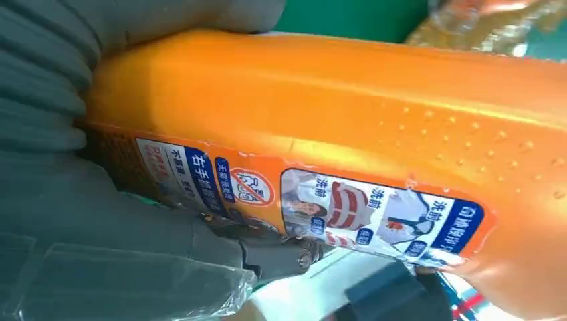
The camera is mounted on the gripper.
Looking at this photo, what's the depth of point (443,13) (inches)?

14.4

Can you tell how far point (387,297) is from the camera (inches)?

41.8

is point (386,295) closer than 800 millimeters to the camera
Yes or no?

No

